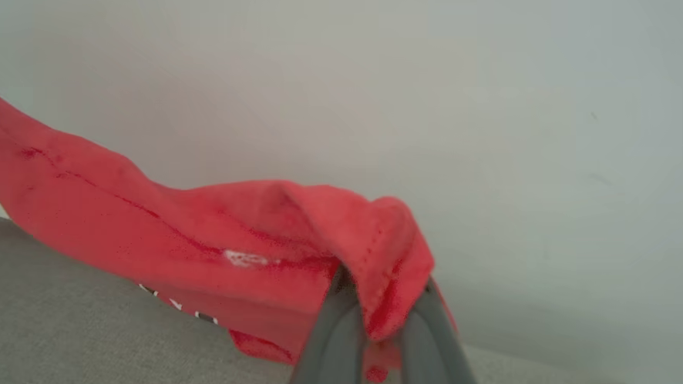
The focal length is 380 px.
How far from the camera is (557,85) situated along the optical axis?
0.866ft

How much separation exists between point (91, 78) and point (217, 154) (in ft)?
0.449

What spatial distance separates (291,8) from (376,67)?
75mm

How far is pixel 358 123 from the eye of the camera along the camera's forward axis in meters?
0.330

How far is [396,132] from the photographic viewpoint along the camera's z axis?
1.066 feet

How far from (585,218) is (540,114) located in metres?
0.113

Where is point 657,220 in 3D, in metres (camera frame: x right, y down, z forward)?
(0.272, 0.024, 0.297)

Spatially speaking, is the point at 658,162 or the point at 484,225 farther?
the point at 484,225

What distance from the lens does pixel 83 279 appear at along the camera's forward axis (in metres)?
0.281

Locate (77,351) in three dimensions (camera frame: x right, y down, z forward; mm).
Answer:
(-158, 96, 231)

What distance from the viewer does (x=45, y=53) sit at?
1.266 feet

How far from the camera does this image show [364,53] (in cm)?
29.4

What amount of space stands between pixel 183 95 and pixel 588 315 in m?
0.471

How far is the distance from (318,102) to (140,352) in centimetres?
22.4

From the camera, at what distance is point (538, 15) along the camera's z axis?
0.243m

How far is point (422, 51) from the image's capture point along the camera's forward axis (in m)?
0.280

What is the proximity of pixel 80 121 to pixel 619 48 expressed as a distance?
49.8 cm

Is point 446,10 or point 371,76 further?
point 371,76

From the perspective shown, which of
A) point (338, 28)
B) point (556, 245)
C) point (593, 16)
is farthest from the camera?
point (556, 245)

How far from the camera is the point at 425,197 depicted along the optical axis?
0.354 m

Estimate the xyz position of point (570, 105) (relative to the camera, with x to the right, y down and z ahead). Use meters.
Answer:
(0.170, -0.065, 0.269)

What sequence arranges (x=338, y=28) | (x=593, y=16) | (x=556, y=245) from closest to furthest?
(x=593, y=16), (x=338, y=28), (x=556, y=245)
